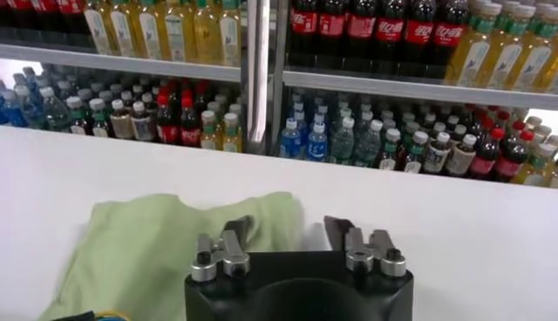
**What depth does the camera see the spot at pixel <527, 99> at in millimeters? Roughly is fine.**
roughly 730 mm

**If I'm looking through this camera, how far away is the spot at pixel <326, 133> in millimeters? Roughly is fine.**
roughly 905 mm

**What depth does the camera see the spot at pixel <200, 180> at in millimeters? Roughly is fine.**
roughly 269 mm

